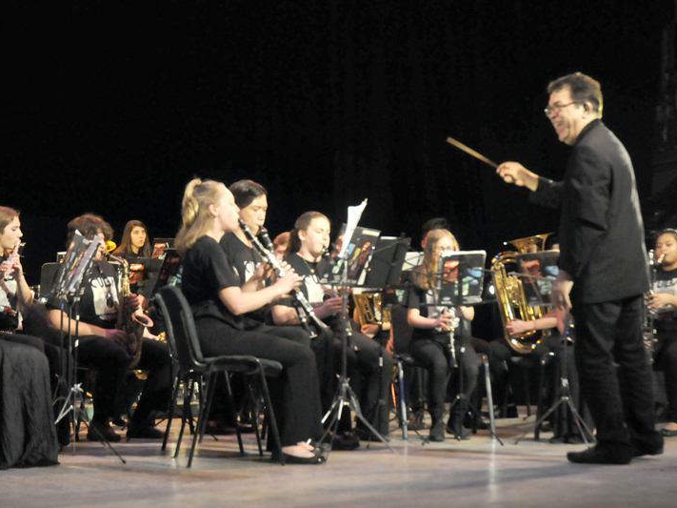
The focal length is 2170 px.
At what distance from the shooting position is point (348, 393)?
10839 mm

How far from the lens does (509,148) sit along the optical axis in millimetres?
19547

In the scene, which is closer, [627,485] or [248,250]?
[627,485]

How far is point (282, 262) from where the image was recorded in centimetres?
1009

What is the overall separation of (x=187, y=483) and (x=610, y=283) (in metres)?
2.12

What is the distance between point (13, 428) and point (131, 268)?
4097mm

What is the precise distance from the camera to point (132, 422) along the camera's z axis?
12109 mm

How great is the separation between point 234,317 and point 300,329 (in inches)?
40.6

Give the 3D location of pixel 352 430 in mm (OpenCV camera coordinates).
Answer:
(74, 909, 11208)

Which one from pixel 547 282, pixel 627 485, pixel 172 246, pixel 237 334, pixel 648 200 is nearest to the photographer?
pixel 627 485

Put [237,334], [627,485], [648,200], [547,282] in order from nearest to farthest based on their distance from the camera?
[627,485]
[237,334]
[547,282]
[648,200]

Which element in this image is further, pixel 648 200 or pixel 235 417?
pixel 648 200

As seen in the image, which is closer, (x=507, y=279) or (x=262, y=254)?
(x=262, y=254)

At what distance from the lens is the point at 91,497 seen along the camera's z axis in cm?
746

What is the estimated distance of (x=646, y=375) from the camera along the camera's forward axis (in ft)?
31.0

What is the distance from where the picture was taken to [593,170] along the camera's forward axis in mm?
9207

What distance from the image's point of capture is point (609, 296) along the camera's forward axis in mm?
9134

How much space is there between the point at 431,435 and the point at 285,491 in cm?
417

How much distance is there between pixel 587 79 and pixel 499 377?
5.55 meters

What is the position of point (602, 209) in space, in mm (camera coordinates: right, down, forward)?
(1114, -189, 9178)

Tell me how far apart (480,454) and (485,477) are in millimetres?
1924

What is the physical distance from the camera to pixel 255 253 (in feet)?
34.8

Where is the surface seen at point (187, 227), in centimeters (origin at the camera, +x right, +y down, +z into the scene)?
(-70, -12, 1001)
